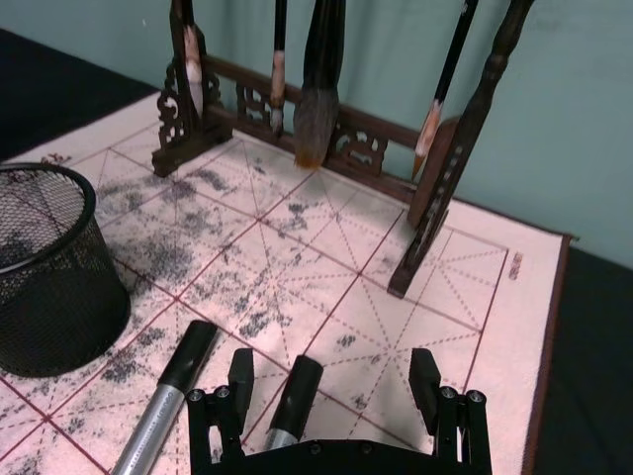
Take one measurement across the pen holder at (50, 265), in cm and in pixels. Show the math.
Real span ≈ 12.2 cm
Opposite edges: (65, 167), (65, 372)
Apparent span = 372 − 167 = 205 px
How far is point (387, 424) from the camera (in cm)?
23.0
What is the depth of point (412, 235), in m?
0.348
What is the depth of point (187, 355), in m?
0.232
